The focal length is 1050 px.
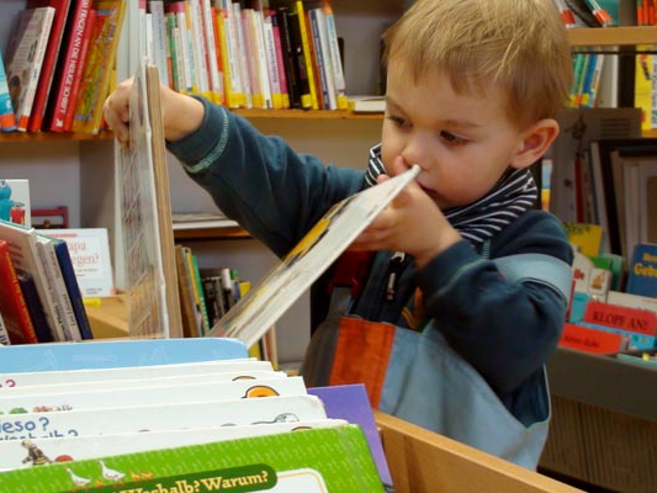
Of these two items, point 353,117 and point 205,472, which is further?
point 353,117

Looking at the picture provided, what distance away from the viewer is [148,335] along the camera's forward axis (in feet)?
3.09

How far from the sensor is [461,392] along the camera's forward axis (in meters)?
1.07

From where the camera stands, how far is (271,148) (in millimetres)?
1289

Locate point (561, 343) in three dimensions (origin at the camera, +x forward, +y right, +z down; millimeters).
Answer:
(2268, 503, 209)

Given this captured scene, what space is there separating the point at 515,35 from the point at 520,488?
23.2 inches

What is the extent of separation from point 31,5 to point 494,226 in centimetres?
207

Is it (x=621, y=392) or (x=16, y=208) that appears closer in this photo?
(x=16, y=208)

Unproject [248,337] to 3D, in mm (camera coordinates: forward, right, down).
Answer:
(710, -54, 61)

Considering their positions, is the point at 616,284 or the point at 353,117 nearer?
the point at 616,284

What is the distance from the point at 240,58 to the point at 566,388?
57.5 inches

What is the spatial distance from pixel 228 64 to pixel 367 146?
800 mm

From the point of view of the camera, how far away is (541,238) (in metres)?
1.16

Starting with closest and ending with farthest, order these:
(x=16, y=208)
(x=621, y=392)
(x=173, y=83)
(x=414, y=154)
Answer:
1. (x=414, y=154)
2. (x=16, y=208)
3. (x=621, y=392)
4. (x=173, y=83)

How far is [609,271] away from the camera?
2314mm

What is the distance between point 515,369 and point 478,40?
13.6 inches

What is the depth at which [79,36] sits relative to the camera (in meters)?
2.73

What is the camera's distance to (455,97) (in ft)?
3.61

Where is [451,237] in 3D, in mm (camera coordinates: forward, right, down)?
(1049, 123, -9)

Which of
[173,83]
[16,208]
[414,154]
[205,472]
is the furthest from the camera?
[173,83]

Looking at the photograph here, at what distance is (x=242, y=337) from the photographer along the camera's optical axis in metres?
0.72

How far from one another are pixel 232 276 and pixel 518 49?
2181mm

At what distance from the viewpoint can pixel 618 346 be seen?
2.18 metres
